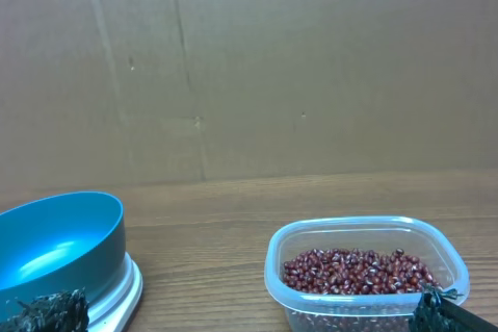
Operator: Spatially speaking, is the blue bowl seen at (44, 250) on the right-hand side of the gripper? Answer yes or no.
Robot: no
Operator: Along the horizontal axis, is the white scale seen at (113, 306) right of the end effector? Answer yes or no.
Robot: no
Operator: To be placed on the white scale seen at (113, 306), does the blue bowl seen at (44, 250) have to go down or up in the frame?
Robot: down
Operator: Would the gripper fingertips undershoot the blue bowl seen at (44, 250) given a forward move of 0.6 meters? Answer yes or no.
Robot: no
